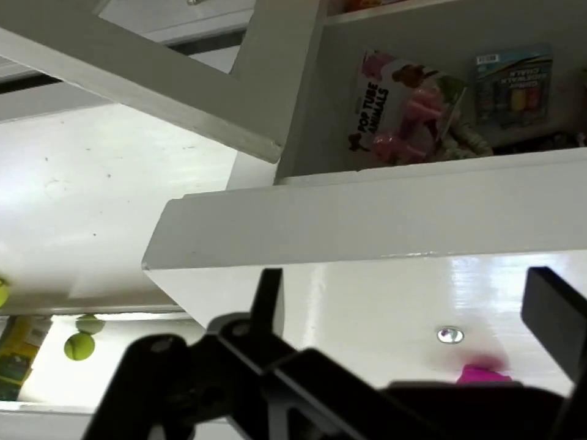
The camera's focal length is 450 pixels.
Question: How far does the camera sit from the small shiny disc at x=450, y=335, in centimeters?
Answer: The depth is 31.0 cm.

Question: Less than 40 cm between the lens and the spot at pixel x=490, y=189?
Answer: yes

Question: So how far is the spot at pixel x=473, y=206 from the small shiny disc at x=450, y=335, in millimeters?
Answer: I'd say 110 mm.

